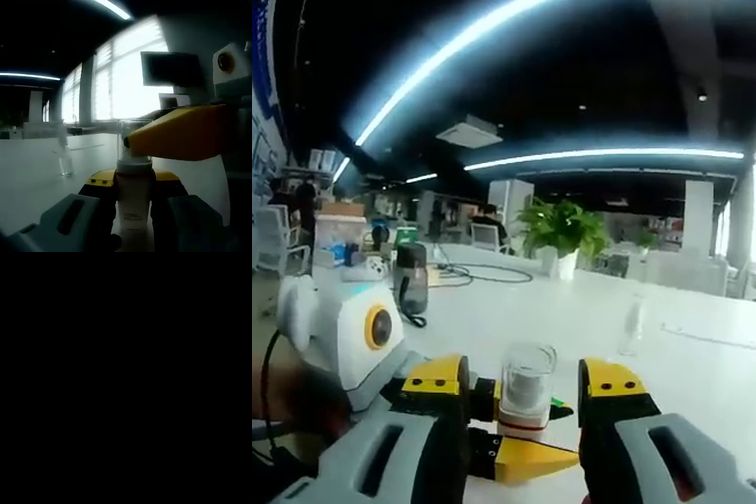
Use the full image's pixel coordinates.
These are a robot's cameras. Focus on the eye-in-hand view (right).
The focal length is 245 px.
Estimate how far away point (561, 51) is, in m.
1.90
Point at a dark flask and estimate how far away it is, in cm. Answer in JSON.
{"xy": [411, 287], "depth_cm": 41.2}
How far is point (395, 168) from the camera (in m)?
4.98
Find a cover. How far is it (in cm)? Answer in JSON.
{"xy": [526, 379], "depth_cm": 11.0}
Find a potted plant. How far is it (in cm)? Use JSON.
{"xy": [561, 233], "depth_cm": 88.3}
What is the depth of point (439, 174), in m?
5.20
